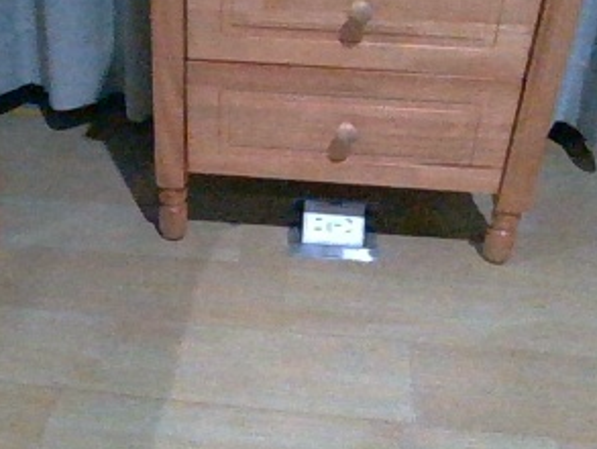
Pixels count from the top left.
the surface at (404, 329) depth ... 92.8 cm
the surface at (404, 329) to the surface at (410, 233) straight line ... 20.6 cm
lens-to-surface at (106, 264) distance ... 100.0 cm
point-to-point distance the surface at (547, 307)–the surface at (106, 264) ... 53.1 cm
